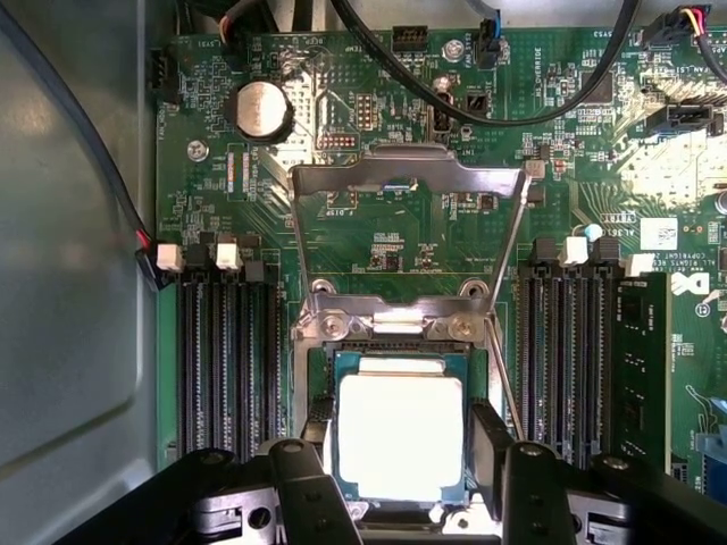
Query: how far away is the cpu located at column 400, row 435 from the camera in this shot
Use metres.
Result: 0.151 m.
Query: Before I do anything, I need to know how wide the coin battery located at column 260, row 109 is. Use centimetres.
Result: 2.4 cm.
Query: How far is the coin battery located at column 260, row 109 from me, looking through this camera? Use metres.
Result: 0.162 m.
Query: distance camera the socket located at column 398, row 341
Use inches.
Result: 6.3 in.
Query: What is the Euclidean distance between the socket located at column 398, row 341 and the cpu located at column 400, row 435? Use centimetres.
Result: 3.2 cm.
